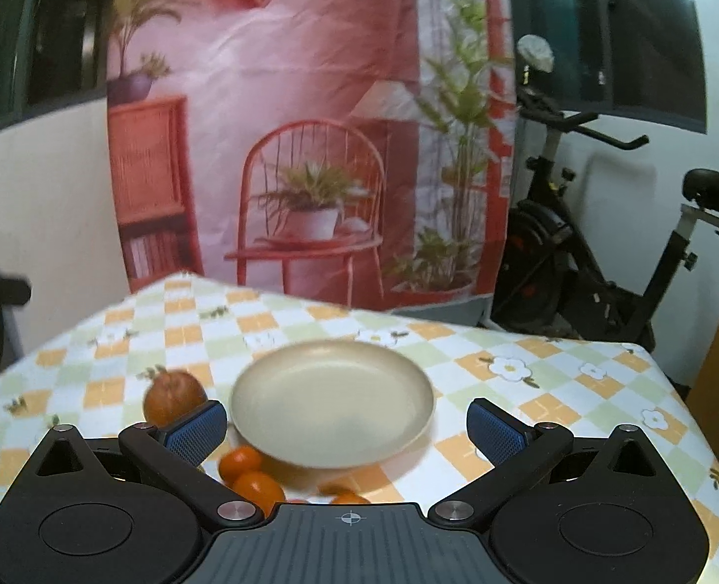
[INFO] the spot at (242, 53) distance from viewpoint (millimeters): 753
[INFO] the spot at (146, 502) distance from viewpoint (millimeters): 50
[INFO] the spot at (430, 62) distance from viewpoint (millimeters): 947
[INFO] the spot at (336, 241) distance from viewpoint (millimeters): 1054
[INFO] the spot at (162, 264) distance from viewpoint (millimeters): 867
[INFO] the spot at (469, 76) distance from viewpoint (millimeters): 1009
